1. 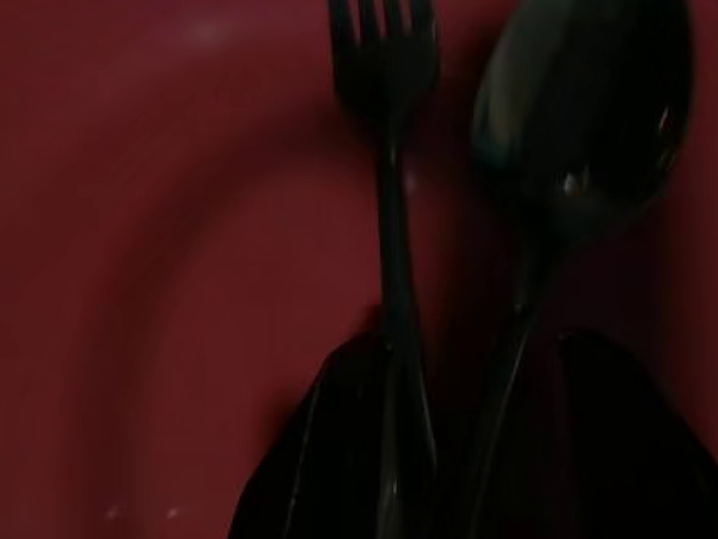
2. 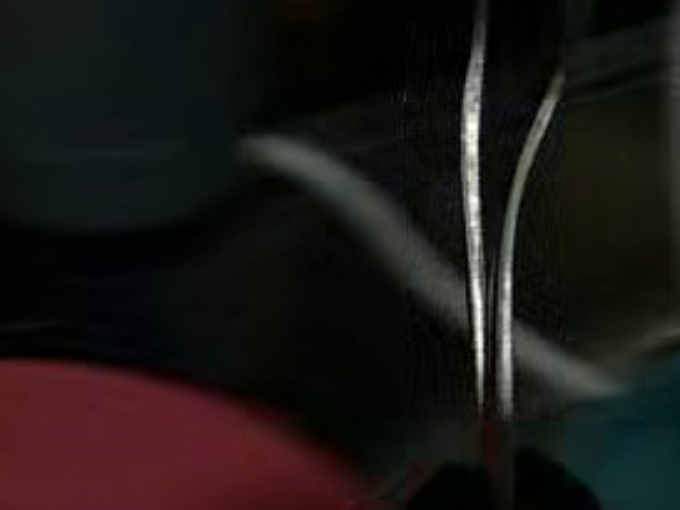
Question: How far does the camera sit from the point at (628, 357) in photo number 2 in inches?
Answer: 20.2

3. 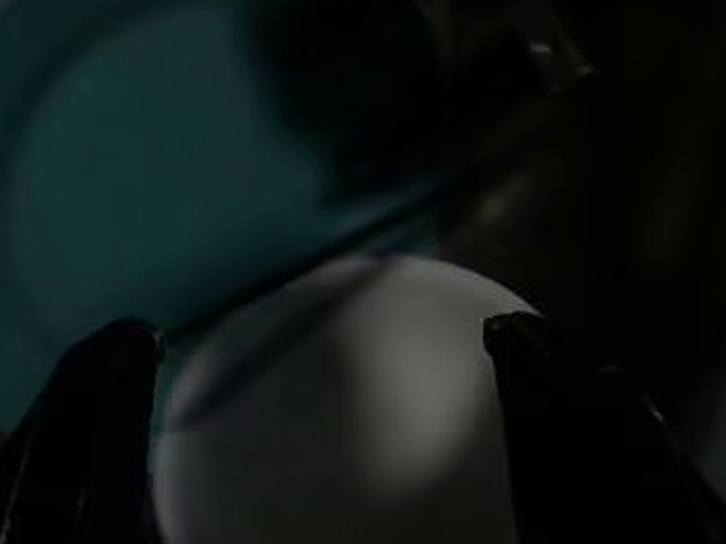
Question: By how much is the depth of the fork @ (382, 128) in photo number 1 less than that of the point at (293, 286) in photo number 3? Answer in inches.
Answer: 7.8

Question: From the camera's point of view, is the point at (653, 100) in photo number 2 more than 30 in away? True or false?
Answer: false

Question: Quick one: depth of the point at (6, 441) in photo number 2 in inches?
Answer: 9.2

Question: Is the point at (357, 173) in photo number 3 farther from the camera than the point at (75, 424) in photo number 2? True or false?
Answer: true

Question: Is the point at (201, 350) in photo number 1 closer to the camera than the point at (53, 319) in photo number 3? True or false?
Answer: true

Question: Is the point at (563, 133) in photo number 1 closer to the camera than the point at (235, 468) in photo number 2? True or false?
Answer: true

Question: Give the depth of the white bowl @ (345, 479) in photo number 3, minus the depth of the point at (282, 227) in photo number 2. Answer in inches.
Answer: -2.2

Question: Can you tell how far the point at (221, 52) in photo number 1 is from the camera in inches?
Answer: 6.2

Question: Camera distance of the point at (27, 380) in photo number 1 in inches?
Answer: 5.3

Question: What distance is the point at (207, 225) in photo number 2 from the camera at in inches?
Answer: 14.1

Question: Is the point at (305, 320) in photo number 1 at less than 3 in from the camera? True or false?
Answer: false

